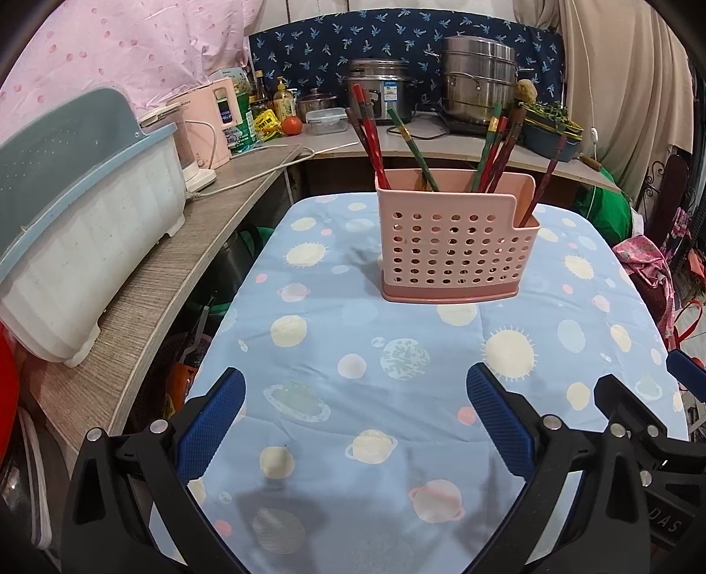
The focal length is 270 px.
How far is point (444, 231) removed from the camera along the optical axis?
0.838 ft

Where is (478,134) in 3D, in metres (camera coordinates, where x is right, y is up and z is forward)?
(0.422, 0.513, 0.741)

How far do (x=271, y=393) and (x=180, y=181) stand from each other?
1.185ft

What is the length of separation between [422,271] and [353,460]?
0.683ft

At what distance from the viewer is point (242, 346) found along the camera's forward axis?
0.995 ft

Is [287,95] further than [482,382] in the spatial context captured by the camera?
Yes

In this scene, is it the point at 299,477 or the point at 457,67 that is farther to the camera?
the point at 457,67

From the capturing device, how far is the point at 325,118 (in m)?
0.763

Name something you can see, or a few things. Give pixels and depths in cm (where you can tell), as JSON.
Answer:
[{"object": "blue-and-white dish rack", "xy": [74, 230]}, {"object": "pink perforated utensil holder", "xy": [455, 247], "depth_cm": 26.8}, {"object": "wooden counter", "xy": [154, 287], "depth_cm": 29.6}, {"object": "blue planet-print tablecloth", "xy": [397, 398], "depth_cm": 24.5}, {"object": "pink kettle", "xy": [207, 128]}]

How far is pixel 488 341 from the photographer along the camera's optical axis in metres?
0.274

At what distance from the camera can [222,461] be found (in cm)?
20.5

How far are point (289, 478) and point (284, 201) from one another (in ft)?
2.361

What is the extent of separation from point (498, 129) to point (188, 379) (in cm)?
57.5

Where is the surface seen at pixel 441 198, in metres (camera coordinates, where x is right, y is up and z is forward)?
(0.080, 0.079, 0.227)

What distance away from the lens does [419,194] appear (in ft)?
0.751

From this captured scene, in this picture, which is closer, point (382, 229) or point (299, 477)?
point (299, 477)

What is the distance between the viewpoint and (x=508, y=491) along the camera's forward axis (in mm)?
160

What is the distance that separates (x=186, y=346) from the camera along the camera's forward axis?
52.9 centimetres
